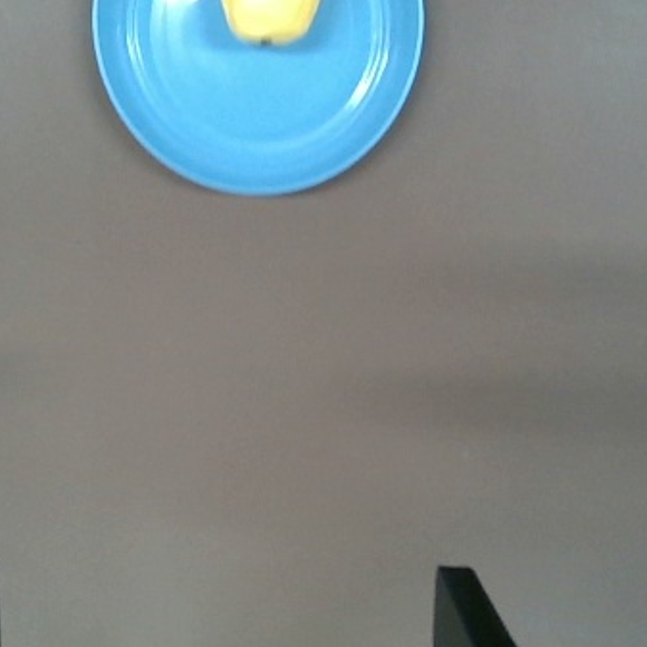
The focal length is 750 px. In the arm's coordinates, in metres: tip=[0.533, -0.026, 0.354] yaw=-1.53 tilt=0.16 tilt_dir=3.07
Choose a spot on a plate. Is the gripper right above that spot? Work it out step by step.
Plate: at (242, 118)
Where the gripper would land: (259, 259)
Gap right in the image: about -0.010 m
Gap up in the image: about 0.094 m
Image right, in the arm's axes = (cos(yaw), sin(yaw)) = (cos(-1.53), sin(-1.53)) = (0.041, -0.999)
Image up, in the arm's axes = (-sin(yaw), cos(yaw)) = (0.999, 0.041)
Move = gap right * image right + gap up * image up = -0.010 * (0.041, -0.999) + 0.094 * (0.999, 0.041) = (0.093, 0.014) m
New position = tip + move = (0.533, -0.026) + (0.093, 0.014) = (0.626, -0.012) m
Length of the move = sqrt(0.093^2 + 0.014^2) = 0.094 m
Lined up (within 0.02 m)? 0.094 >= 0.02, so no
